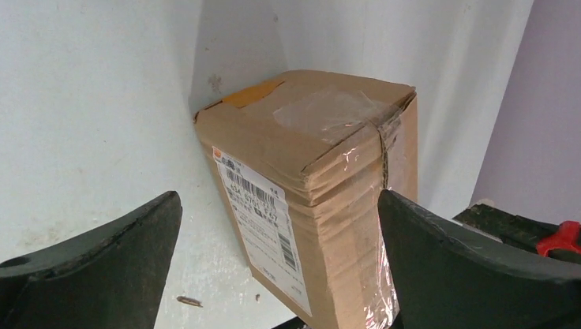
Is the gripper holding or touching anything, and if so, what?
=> Its right finger appears to be against or just in front of the package, but no firm grip is visible.
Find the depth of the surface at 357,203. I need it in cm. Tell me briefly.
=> Depth: 18.9 cm.
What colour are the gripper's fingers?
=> The gripper's fingers are black.
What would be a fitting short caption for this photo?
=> Taped cardboard parcel between gripper fingers
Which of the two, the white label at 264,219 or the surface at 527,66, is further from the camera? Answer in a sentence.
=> The surface at 527,66 is deeper.
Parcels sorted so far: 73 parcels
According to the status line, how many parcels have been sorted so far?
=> 73 parcels
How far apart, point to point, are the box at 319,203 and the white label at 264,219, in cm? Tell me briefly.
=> Straight line: 6.0 cm.
